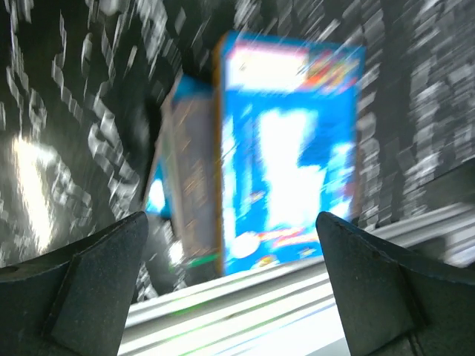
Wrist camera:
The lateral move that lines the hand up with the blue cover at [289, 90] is 0.05 m to the right.
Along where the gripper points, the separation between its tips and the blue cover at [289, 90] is 0.14 m.
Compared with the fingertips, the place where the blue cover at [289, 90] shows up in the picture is higher.
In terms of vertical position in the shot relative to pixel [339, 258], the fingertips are further up.
